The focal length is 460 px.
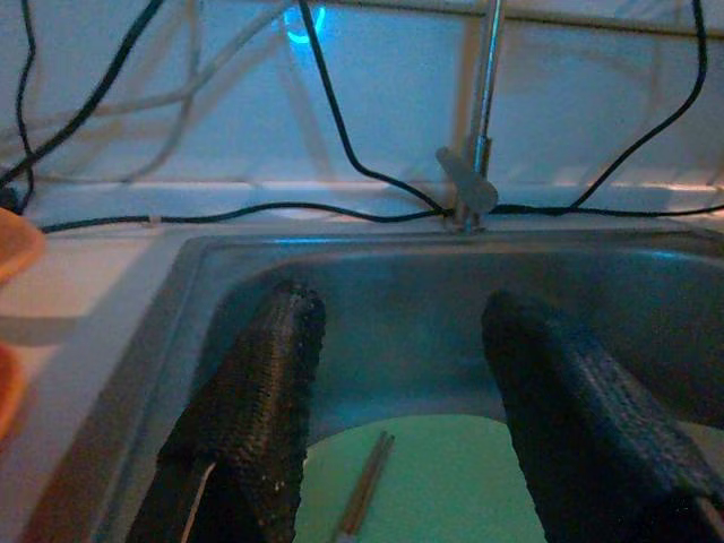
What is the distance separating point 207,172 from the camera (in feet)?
1.421

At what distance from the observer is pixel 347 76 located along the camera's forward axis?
0.416 m

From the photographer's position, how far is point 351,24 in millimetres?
397

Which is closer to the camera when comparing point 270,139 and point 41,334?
point 41,334

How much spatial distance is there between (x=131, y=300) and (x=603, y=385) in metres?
0.288

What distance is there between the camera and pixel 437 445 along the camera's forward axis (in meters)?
0.398

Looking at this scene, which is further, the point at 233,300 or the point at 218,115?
the point at 218,115

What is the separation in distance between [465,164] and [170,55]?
0.264 meters

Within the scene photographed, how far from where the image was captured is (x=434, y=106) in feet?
1.460

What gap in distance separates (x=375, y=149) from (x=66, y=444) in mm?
359

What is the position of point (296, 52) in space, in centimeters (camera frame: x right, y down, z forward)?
(-6.3, -19.1, 39.7)

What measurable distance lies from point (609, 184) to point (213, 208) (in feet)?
1.437

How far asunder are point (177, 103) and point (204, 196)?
8.4 centimetres

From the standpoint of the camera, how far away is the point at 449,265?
0.414 meters

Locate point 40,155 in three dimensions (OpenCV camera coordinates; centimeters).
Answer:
(-24.6, -8.6, 33.8)

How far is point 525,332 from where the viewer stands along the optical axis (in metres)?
0.082

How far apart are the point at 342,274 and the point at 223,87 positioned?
0.195 metres

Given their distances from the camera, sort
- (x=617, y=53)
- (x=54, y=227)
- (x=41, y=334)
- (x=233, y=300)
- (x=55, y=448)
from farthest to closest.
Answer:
(x=617, y=53), (x=54, y=227), (x=233, y=300), (x=41, y=334), (x=55, y=448)

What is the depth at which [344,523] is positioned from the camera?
326 millimetres

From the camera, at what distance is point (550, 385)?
0.071m

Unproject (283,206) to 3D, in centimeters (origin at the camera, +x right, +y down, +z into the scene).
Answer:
(-8.3, -6.3, 44.7)

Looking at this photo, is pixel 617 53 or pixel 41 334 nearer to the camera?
pixel 41 334

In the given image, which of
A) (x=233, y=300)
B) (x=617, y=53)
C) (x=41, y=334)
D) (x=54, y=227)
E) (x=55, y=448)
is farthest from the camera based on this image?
(x=617, y=53)
